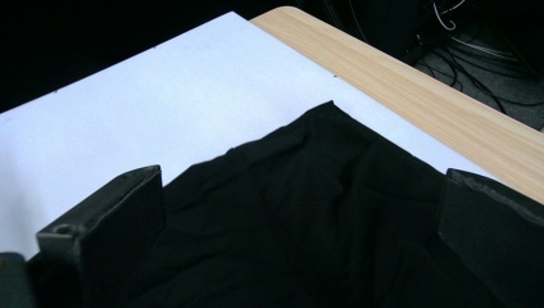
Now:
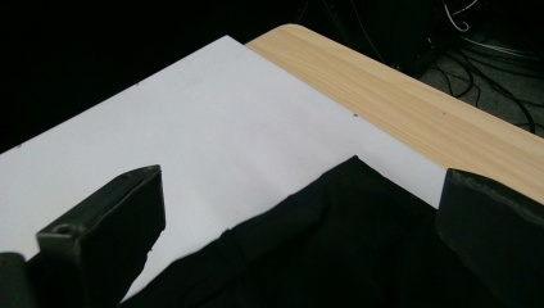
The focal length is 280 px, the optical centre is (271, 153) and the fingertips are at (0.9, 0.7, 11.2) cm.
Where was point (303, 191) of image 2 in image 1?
[291, 124]
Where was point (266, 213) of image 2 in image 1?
[262, 137]
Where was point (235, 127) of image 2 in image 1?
[238, 82]
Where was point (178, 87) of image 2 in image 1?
[190, 51]
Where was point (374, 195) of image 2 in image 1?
[342, 126]
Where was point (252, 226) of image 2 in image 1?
[251, 145]
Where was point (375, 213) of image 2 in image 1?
[342, 139]
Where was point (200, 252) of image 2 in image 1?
[212, 159]
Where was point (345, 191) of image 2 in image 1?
[321, 124]
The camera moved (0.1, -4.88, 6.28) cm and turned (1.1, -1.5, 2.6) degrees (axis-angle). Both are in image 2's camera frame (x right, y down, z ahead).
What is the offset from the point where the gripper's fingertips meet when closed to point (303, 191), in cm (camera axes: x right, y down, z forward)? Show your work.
Match in image 1: (291, 124)
Lens distortion: small
With the camera's turn undone = (291, 124) rotated by (-1.1, 1.5, -2.6) degrees = (297, 128)
Shift in y = 128 - 191 = -63 px
Pixels from centre = 128 - 153 = -25 px
Depth = (focal length × move down - pixels from centre × move ahead) / shift = (280 × (-4.88) - (-25) × 6.28) / (-63) = (-1366.4 - (-157)) / (-63) = -1209.4 / (-63) = 19.2 cm
Right of the camera = (x - centre x) × depth / focal length = (303 - 271) × 19.2 / 280 = 2.2 cm
Down from the camera = (y - centre y) × depth / focal length = (191 - 153) × 19.2 / 280 = 2.6 cm
Offset = (right, down, depth) - fingertips = (2.2, 2.6, 19.2) - (0.9, 0.7, 11.2) = (1.3, 1.9, 8.0) cm
Is that point where the fingertips would close? no
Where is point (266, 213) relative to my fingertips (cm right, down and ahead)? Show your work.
Match in image 1: (262, 137)
Lens distortion: small
With the camera's turn undone = (262, 137) rotated by (-1.1, 1.5, -2.6) degrees = (269, 143)
Shift in y = 143 - 213 = -70 px
Pixels from centre = 143 - 153 = -10 px
Depth = (focal length × move down - pixels from centre × move ahead) / shift = (280 × (-4.88) - (-10) × 6.28) / (-70) = (-1366.4 - (-62.8)) / (-70) = -1303.6 / (-70) = 18.6 cm
Right of the camera = (x - centre x) × depth / focal length = (266 - 271) × 18.6 / 280 = -0.3 cm
Down from the camera = (y - centre y) × depth / focal length = (213 - 153) × 18.6 / 280 = 4.0 cm
Offset = (right, down, depth) - fingertips = (-0.3, 4.0, 18.6) - (0.9, 0.7, 11.2) = (-1.2, 3.3, 7.4) cm
Is that point where the fingertips would close? no
